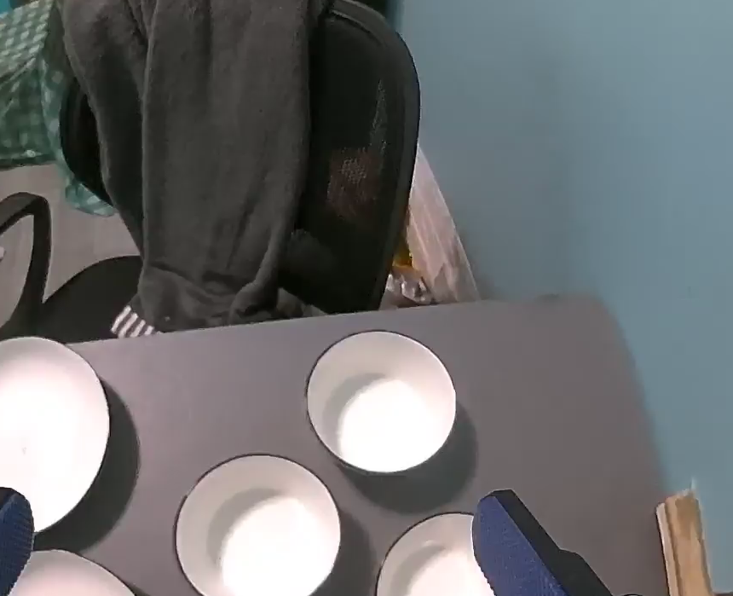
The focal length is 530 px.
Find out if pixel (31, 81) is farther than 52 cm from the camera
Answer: Yes.
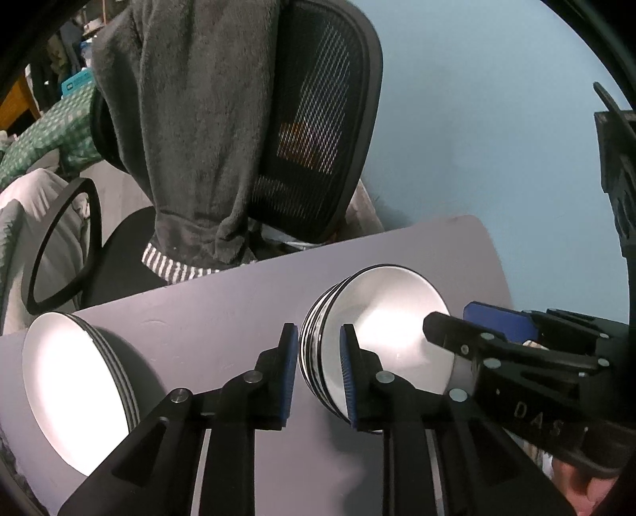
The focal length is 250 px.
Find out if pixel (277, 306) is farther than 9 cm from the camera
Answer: Yes.
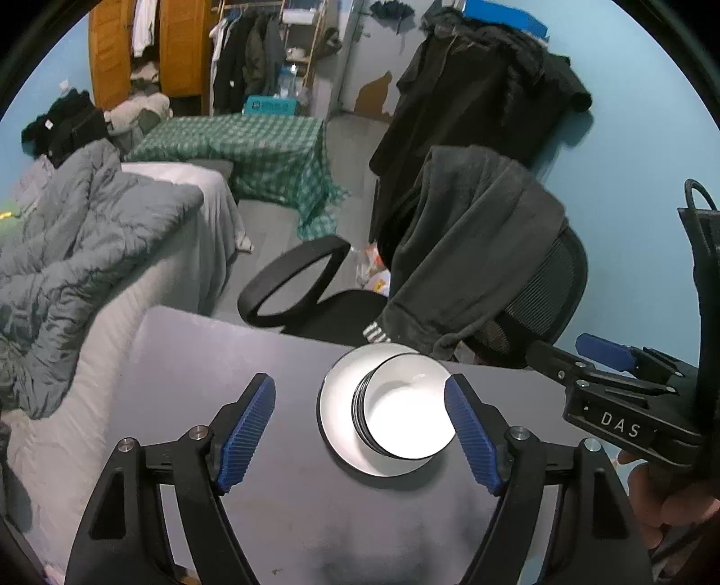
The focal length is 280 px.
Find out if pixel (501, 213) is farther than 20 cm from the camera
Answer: Yes.
